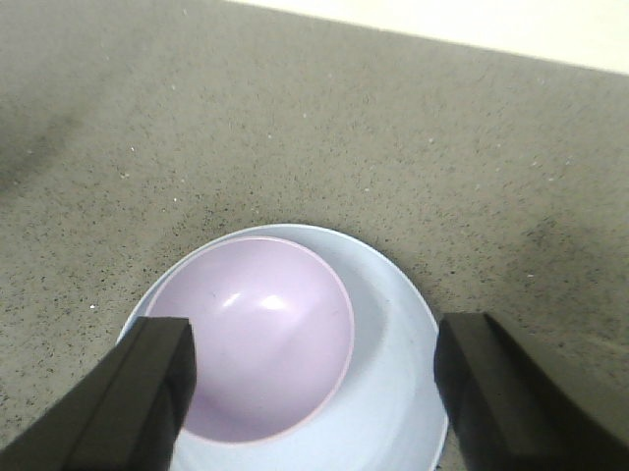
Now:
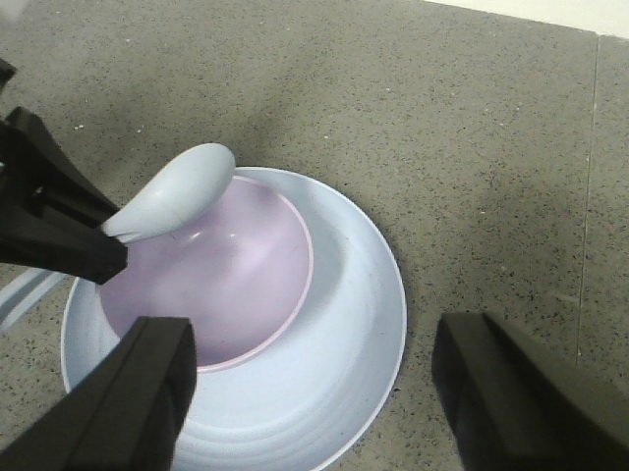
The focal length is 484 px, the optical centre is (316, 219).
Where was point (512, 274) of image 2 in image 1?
[562, 345]
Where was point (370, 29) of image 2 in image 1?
[412, 76]
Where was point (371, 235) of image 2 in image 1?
[411, 296]
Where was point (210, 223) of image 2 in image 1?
[250, 283]
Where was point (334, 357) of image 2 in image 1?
[374, 431]
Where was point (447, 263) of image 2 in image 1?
hidden
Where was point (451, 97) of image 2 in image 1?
[497, 149]
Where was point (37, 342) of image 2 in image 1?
hidden
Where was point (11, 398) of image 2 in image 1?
hidden
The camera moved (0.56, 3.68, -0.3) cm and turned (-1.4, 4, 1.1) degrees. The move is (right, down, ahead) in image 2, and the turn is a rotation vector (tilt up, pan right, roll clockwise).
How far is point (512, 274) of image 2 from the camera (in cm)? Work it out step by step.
Match in image 1: (562, 345)
Lens distortion: small
With the camera's turn undone = (562, 345) rotated by (1.4, -4, -1.1) degrees = (522, 324)
Disparity in y = 324 − 274 = 50 px
Pixels from centre = 324 − 219 = 105 px
Depth = (focal length × move down − pixels from centre × move ahead) / disparity = (484 × 3.68 − 105 × (-0.3)) / 50 = (1781.12 − (-31.5)) / 50 = 1812.62 / 50 = 36.3 cm
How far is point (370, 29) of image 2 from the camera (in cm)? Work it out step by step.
Match in image 1: (412, 76)
Lens distortion: small
With the camera's turn undone = (412, 76) rotated by (1.4, -4, -1.1) degrees = (375, 63)
Disparity in y = 63 − 29 = 34 px
Pixels from centre = 63 − 219 = -156 px
Depth = (focal length × move down − pixels from centre × move ahead) / disparity = (484 × 3.68 − (-156) × (-0.3)) / 34 = (1781.12 − 46.8) / 34 = 1734.32 / 34 = 51.0 cm
